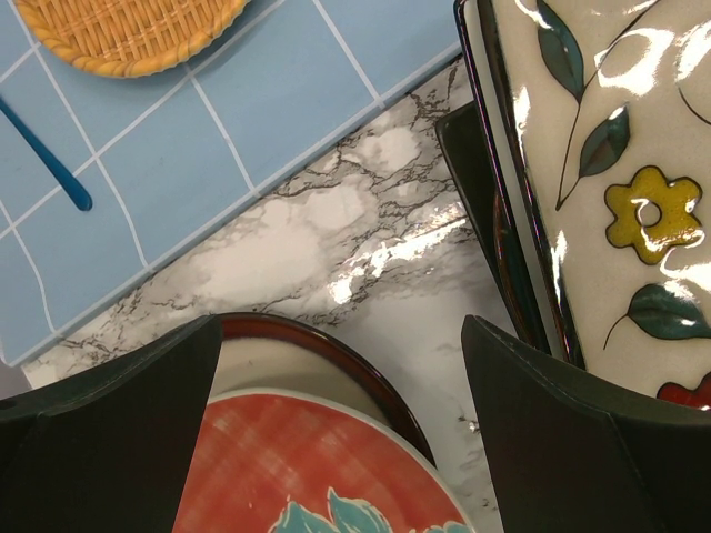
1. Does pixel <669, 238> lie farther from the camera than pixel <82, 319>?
No.
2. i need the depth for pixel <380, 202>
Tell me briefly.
Depth: 23.1 cm.
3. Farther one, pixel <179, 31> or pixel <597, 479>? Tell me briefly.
My answer is pixel <179, 31>.
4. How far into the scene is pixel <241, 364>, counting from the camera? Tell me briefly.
24.5 cm.
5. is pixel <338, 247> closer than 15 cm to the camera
No.
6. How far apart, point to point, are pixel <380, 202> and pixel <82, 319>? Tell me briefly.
20.5 cm or so.
